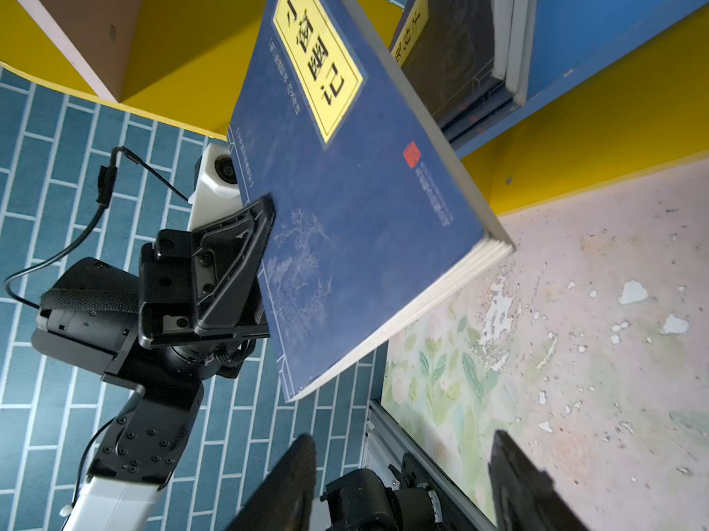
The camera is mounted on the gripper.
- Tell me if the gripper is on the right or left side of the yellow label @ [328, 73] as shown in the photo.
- right
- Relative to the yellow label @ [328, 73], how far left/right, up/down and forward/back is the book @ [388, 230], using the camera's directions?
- right: 2.7 cm / down: 6.8 cm / back: 2.9 cm
